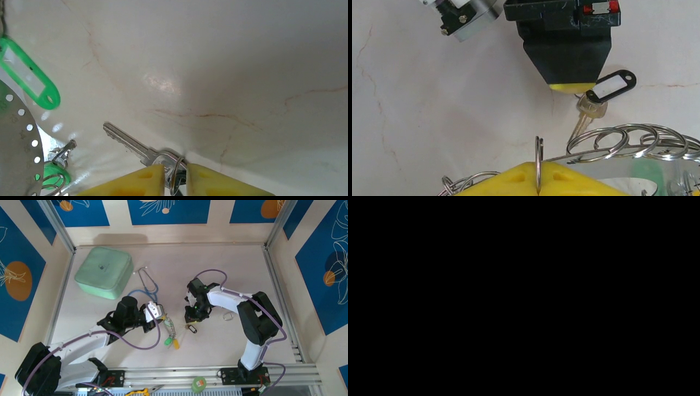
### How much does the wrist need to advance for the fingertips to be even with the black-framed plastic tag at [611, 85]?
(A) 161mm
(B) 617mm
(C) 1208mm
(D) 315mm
A

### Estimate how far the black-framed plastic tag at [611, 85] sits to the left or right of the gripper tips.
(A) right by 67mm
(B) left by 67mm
A

